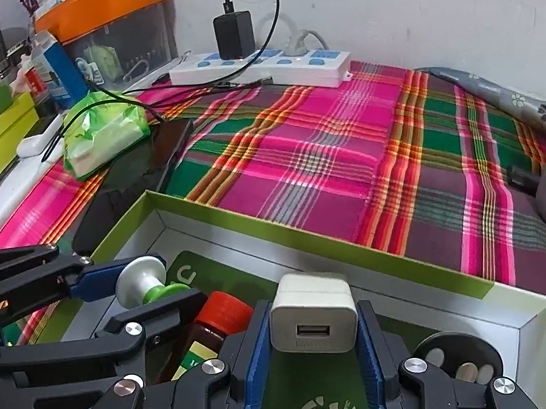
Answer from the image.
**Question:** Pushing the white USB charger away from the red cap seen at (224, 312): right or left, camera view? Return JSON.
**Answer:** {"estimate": "right"}

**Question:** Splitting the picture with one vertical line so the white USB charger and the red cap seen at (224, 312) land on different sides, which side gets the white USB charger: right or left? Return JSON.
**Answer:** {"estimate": "right"}

